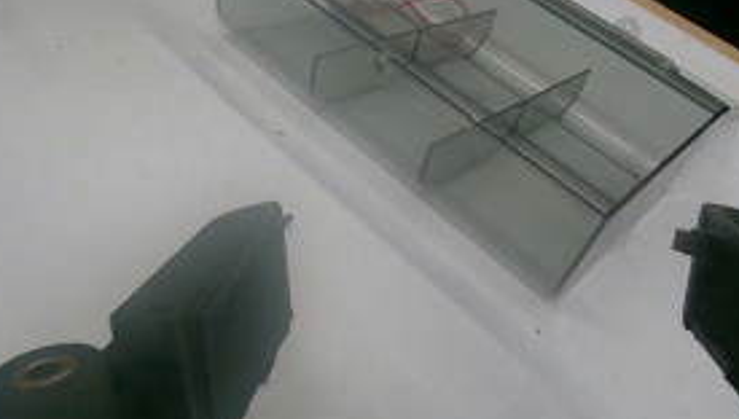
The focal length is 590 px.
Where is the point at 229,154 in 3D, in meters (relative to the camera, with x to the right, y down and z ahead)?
(-0.048, -0.019, 0.211)

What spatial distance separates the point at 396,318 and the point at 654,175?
0.09 meters

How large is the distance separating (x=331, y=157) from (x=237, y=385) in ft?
0.48

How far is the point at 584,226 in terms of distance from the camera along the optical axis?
16.5 centimetres

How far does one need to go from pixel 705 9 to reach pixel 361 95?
1.73 m

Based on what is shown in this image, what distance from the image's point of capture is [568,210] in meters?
0.17

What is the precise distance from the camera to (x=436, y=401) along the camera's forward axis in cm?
15.7

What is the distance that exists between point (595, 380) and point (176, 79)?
0.19 meters

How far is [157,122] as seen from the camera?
216mm

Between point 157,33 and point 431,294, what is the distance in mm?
162

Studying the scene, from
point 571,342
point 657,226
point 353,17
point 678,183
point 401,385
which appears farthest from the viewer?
point 353,17

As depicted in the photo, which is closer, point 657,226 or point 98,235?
point 98,235

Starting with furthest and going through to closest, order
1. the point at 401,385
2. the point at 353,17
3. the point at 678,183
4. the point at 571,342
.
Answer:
the point at 353,17, the point at 678,183, the point at 571,342, the point at 401,385

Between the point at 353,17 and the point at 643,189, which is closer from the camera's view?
the point at 643,189

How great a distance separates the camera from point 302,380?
0.15m

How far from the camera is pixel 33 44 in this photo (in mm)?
232

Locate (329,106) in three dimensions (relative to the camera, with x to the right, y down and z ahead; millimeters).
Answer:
(-15, -40, 231)

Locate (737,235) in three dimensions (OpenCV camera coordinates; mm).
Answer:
(56, 4, 82)

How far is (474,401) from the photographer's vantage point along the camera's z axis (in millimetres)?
159

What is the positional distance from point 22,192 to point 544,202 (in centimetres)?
15.3

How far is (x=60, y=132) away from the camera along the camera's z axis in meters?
0.20

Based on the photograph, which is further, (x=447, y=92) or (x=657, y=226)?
(x=447, y=92)

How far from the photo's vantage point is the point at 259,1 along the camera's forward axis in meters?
0.23
